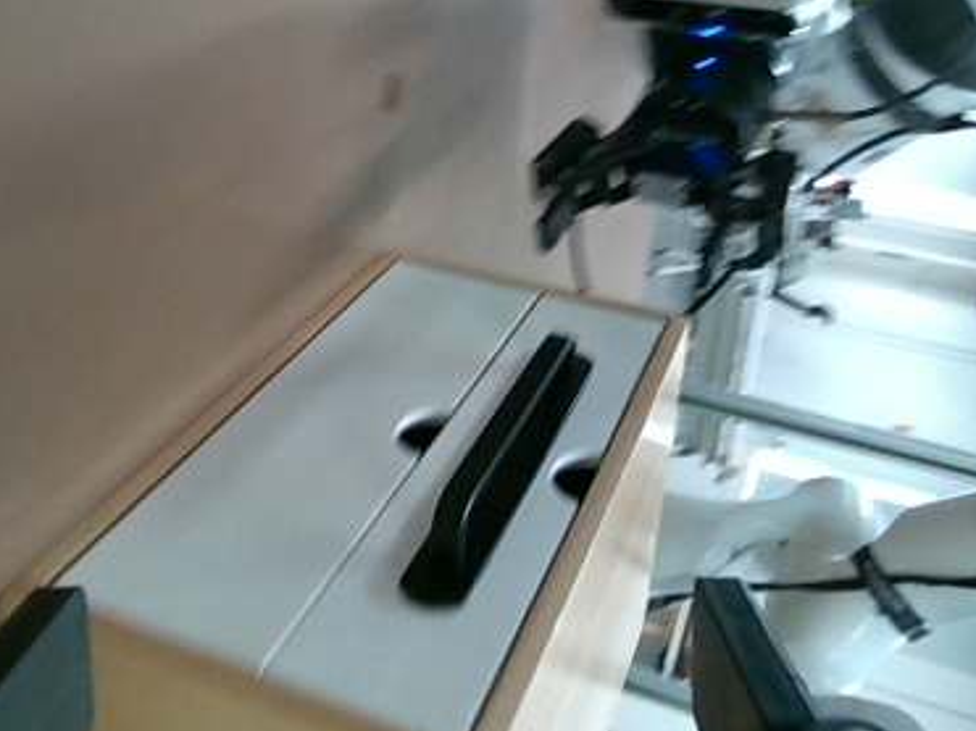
What's the remaining forward stroke to the top drawer near [401, 627]? (Unit: m)
Answer:
Projected onto the approach axis, the distance from the fingertips to the top drawer near [401, 627] comes to 0.223 m.
